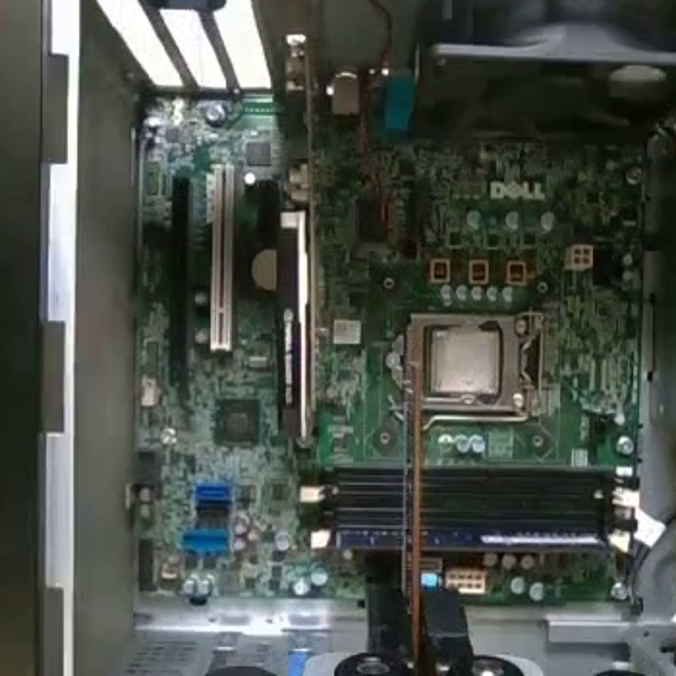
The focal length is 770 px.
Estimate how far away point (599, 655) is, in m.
0.391
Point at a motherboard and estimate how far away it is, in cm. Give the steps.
Pixel: (489, 253)
Edges: (138, 345), (638, 355)
Size in the image = sqrt((638 - 138)^2 + (355 - 345)^2) = 500 px
Actual size ≈ 24.4 cm
Depth = focal length * actual size / size in the image = 770 * 24.4 / 500 = 37.6 cm
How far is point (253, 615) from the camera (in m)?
0.385
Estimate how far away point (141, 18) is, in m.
0.288
